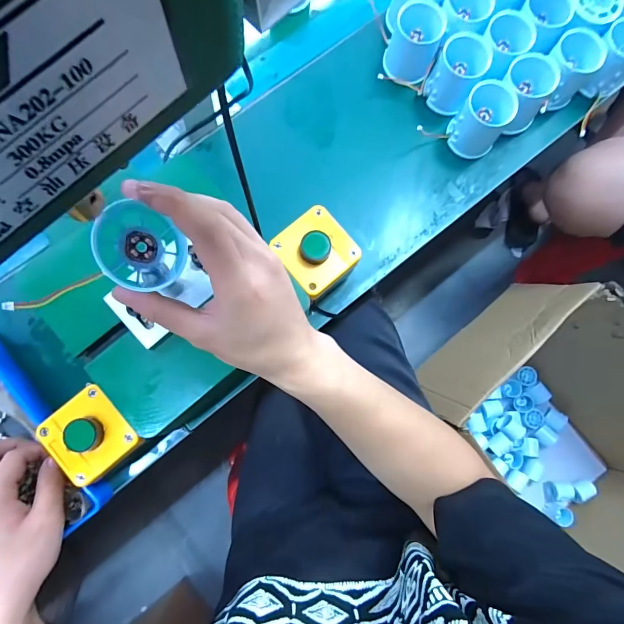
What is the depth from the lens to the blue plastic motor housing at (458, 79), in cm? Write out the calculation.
Edges: (478, 34), (438, 114)
Physical size across the view: about 9.9 cm
Apparent size = sqrt((478 - 438)^2 + (114 - 34)^2) = 89 px
Focal length: about 370 px
Distance from the camera = focal length * physical size / apparent size = 370 * 9.9 / 89 = 41.2 cm
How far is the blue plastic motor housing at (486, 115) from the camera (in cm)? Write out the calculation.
Edges: (507, 84), (457, 156)
Physical size across the view: about 9.6 cm
Apparent size = sqrt((507 - 457)^2 + (156 - 84)^2) = 88 px
Distance from the camera = focal length * physical size / apparent size = 370 * 9.6 / 88 = 40.4 cm
